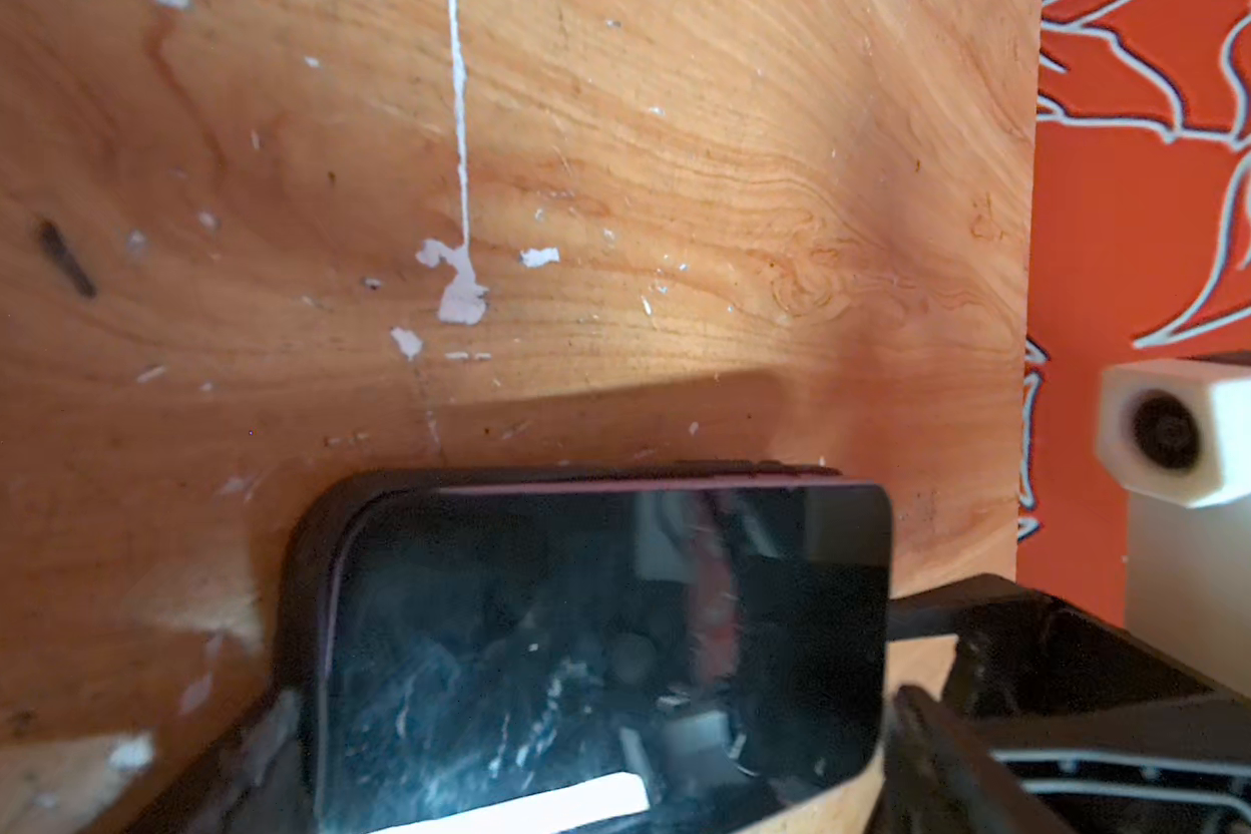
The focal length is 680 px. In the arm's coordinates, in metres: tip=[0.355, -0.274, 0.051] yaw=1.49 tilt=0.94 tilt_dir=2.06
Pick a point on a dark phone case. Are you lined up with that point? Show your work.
Dark phone case: pixel (300, 594)
Spot straight below the gripper: (487, 684)
Gap right in the picture ≈ -0.024 m
Gap up in the picture ≈ 0.017 m
Picture right, in the arm's axes = (cos(yaw), sin(yaw)) = (cos(1.49), sin(1.49)) = (0.081, 0.997)
Picture up, in the arm's axes = (-sin(yaw), cos(yaw)) = (-0.997, 0.081)
Move = gap right * picture right + gap up * picture up = -0.024 * (0.081, 0.997) + 0.017 * (-0.997, 0.081) = (-0.019, -0.023) m
Goal = tip + move = (0.355, -0.274) + (-0.019, -0.023) = (0.336, -0.297) m
Length of the move = sqrt((-0.019)^2 + (-0.023)^2) = 0.030 m
Lined up (within 0.02 m)? 0.030 >= 0.02, so no
